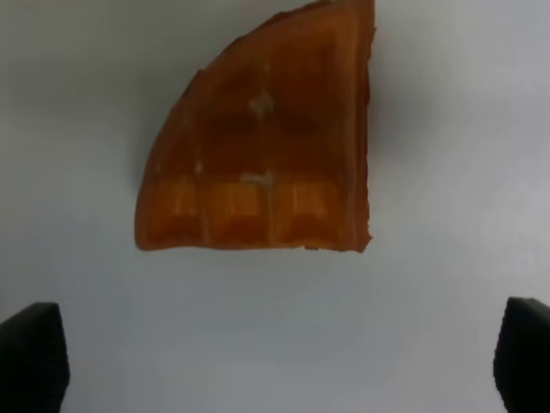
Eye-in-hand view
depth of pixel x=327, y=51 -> 158 mm
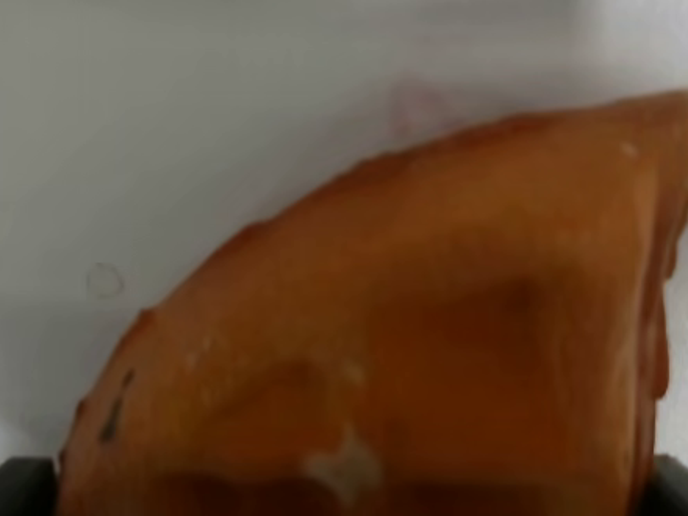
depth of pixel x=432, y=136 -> 114 mm
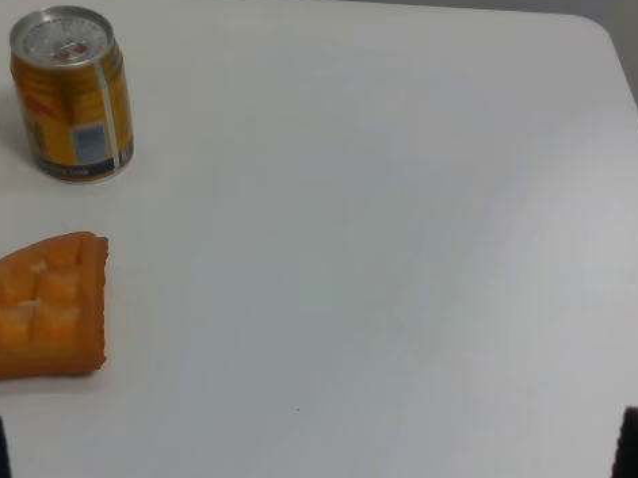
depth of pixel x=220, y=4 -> 667 mm
